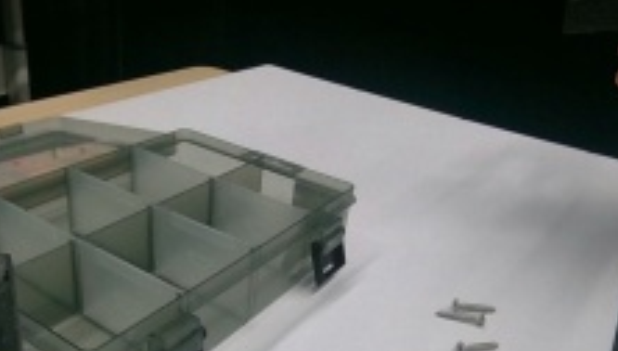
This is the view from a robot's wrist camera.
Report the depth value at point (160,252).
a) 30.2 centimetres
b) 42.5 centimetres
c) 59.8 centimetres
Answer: a) 30.2 centimetres
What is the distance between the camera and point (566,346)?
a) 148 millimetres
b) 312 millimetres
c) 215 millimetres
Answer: b) 312 millimetres
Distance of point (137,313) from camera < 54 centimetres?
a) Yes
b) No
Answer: a) Yes
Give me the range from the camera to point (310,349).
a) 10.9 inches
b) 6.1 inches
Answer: a) 10.9 inches
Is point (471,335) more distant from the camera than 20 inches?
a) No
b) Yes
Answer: a) No
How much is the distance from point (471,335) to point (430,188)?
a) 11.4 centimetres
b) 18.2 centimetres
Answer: b) 18.2 centimetres
